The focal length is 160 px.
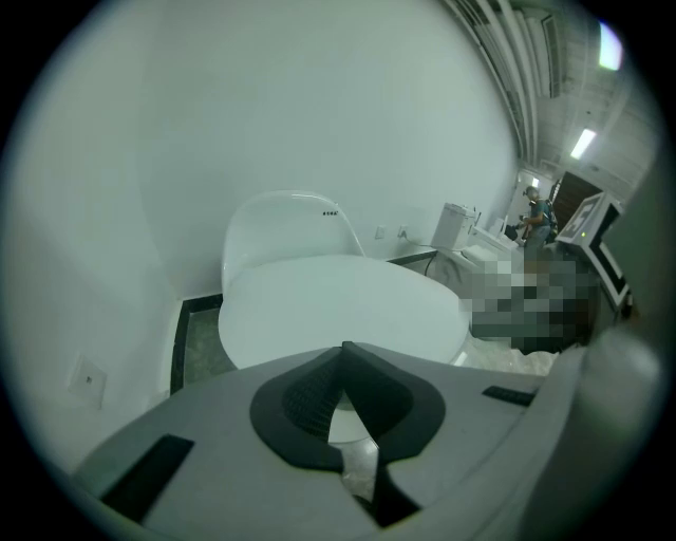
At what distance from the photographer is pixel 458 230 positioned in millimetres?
811

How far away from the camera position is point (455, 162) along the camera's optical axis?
1043 mm

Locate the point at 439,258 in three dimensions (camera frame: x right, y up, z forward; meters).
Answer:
(0.736, 0.078, 1.063)

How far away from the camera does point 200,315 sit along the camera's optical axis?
0.67 meters

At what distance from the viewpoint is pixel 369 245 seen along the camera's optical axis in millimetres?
1051

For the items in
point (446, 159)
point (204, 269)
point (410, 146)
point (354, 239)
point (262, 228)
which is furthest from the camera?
point (446, 159)

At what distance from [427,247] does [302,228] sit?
1.42 m

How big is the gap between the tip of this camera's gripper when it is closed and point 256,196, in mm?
410

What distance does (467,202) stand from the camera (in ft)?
4.81

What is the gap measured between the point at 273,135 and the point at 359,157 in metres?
0.42

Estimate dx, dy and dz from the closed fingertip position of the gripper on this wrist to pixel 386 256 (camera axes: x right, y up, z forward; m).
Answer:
(0.347, 0.151, 1.086)

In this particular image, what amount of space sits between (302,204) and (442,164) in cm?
123.0

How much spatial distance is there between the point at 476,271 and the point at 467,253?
12.3 cm

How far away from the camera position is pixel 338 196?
2.511 feet

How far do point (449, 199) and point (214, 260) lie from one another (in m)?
1.81

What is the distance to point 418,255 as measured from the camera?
144.5 centimetres

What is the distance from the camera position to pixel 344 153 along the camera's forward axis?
2.166 ft

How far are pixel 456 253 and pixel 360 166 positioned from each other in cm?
76.7

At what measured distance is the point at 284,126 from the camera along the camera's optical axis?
487 millimetres

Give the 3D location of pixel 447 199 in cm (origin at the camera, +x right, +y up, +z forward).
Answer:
(98.5, 64.1, 123.6)

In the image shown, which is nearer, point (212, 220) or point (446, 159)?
point (212, 220)

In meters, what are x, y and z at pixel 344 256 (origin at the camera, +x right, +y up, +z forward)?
(0.015, 0.038, 0.469)

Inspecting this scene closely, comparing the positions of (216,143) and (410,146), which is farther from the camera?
(410,146)

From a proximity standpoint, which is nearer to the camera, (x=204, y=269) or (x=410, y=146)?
(x=204, y=269)

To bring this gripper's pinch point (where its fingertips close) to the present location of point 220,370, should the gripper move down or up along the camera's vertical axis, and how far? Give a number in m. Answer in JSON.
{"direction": "down", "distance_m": 0.357}

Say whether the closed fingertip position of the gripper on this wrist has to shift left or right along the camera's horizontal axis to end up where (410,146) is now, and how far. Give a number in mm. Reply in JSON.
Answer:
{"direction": "right", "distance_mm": 422}

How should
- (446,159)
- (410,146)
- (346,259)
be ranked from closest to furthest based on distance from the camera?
(346,259)
(410,146)
(446,159)
